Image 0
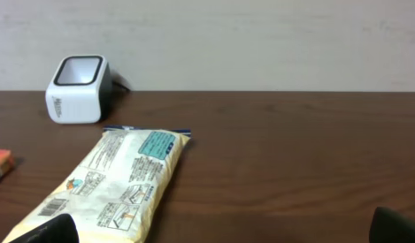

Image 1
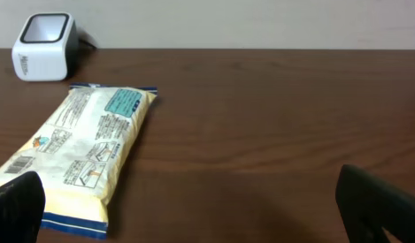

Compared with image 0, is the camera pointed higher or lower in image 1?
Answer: Lower
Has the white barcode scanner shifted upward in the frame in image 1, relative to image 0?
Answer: Yes
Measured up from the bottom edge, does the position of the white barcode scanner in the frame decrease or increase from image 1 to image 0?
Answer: Decrease
